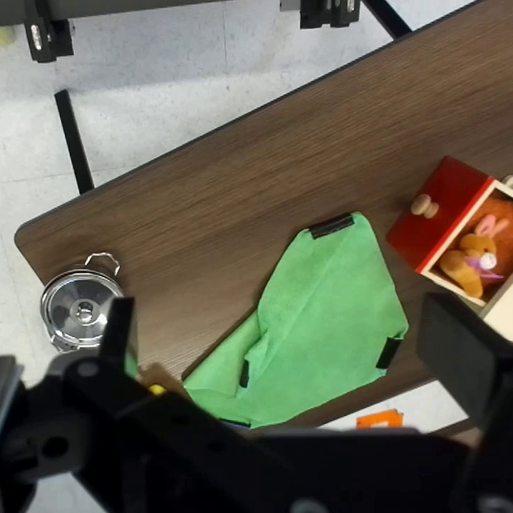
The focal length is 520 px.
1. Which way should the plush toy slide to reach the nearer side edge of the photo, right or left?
Right
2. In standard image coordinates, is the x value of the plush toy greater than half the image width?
Yes
